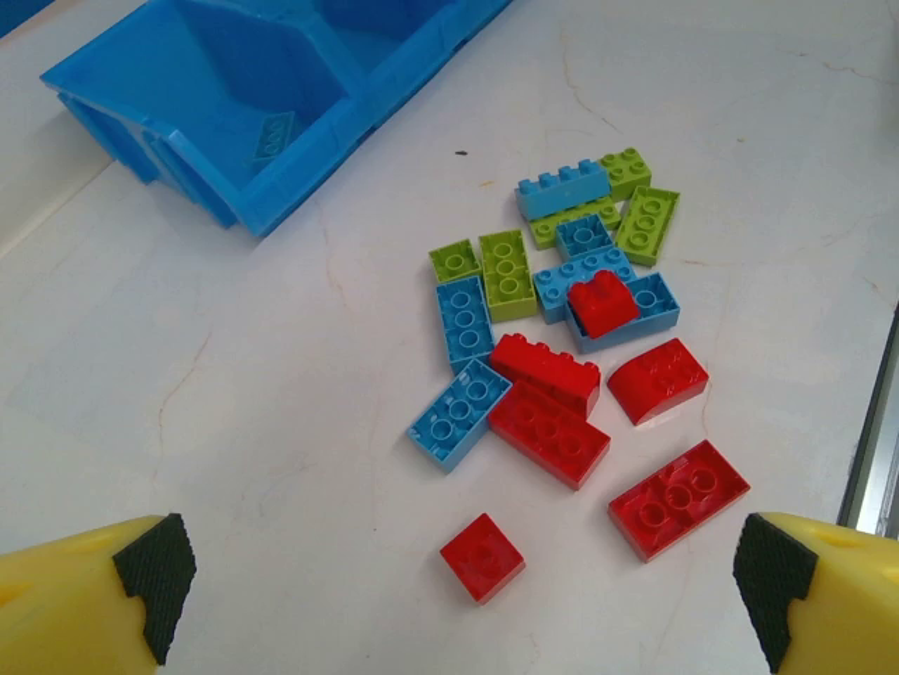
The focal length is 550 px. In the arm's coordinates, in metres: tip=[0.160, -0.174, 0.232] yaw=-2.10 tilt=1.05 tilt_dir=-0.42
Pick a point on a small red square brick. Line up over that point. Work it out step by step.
Small red square brick: pixel (482, 557)
Spot straight below the gripper: (545, 647)
Offset right in the image: about -0.026 m
Offset up in the image: about 0.040 m
Image right, in the arm's axes = (cos(yaw), sin(yaw)) = (cos(-2.10), sin(-2.10)) = (-0.505, -0.863)
Image up, in the arm's axes = (-sin(yaw), cos(yaw)) = (0.863, -0.505)
Move = offset right * image right + offset up * image up = -0.026 * (-0.505, -0.863) + 0.040 * (0.863, -0.505) = (0.048, 0.002) m
New position = tip + move = (0.160, -0.174) + (0.048, 0.002) = (0.208, -0.172) m
Distance to move = sqrt(0.048^2 + 0.002^2) = 0.048 m
Lined up already (within 0.02 m)? 0.048 >= 0.02, so no
